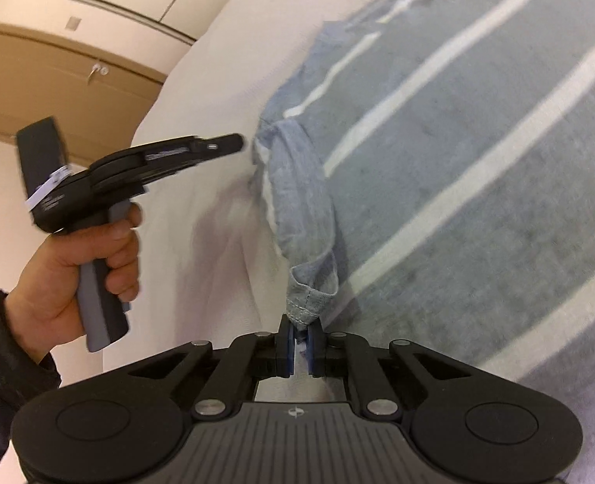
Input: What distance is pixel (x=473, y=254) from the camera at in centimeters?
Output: 11.1 centimetres.
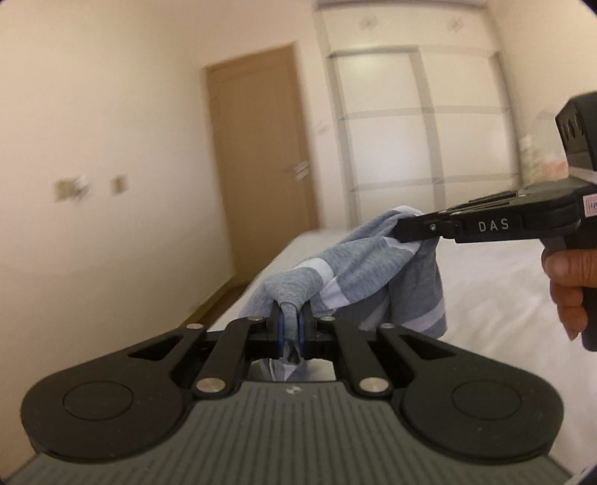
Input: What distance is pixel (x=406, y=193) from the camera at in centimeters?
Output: 211.6 centimetres.
